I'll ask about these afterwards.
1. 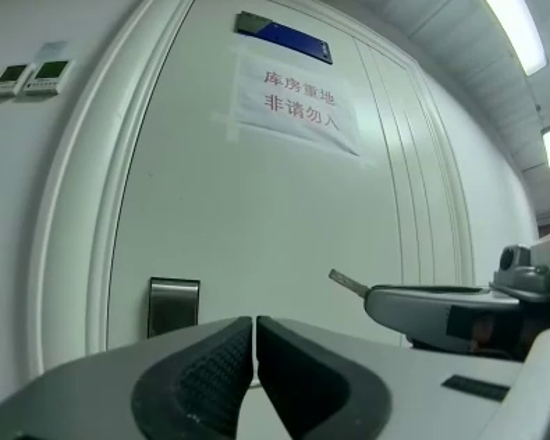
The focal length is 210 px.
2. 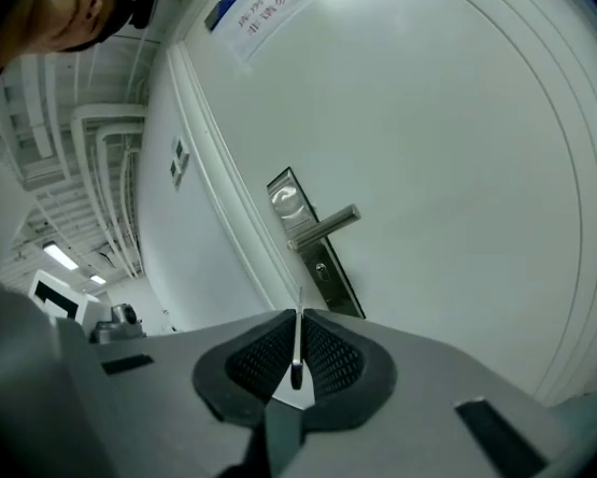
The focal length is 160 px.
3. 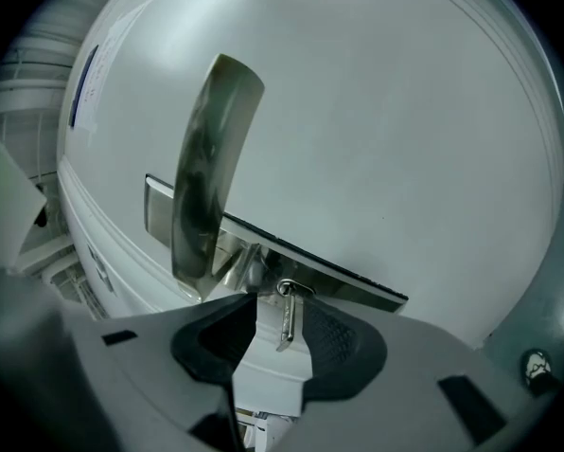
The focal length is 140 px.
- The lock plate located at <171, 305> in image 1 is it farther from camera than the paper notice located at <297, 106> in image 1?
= No.
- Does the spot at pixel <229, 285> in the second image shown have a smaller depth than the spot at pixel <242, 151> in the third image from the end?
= No.
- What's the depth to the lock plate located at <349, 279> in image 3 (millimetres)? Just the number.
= 117
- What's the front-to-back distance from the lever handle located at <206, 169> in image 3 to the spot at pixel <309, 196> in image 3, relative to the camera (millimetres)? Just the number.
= 58
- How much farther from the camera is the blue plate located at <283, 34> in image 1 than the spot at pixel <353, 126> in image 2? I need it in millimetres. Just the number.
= 275
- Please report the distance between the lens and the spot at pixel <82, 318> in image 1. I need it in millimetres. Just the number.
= 196
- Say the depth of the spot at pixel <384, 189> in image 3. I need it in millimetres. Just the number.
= 92
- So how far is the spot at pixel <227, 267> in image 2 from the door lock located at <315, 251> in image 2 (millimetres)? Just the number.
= 361
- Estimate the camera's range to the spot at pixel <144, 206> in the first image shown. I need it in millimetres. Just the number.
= 268
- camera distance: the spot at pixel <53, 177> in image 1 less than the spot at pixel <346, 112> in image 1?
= Yes.
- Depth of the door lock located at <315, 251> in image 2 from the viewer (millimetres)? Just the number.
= 296
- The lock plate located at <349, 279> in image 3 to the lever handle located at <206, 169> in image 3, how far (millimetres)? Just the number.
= 132
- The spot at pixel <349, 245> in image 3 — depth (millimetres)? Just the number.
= 111
